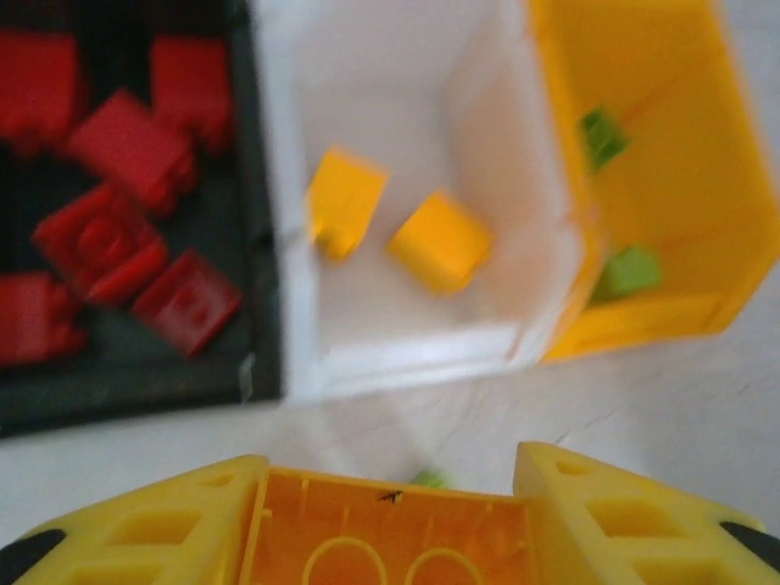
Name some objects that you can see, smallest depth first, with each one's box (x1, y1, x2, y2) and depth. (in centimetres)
black plastic bin: [0, 0, 280, 436], 17.7 cm
red toy brick: [0, 272, 88, 367], 18.2 cm
red toy brick: [33, 183, 168, 305], 18.8 cm
red toy brick: [0, 30, 88, 156], 19.9 cm
red toy brick: [66, 90, 196, 217], 20.2 cm
red toy brick: [133, 251, 241, 357], 20.4 cm
red toy brick: [151, 37, 233, 152], 21.3 cm
yellow toy brick: [307, 149, 388, 260], 22.2 cm
yellow toy brick: [388, 191, 494, 294], 23.0 cm
green toy brick: [591, 246, 663, 303], 25.5 cm
yellow plastic bin: [529, 0, 780, 358], 26.6 cm
white plastic bin: [252, 0, 584, 400], 27.1 cm
green toy brick: [581, 107, 629, 171], 28.1 cm

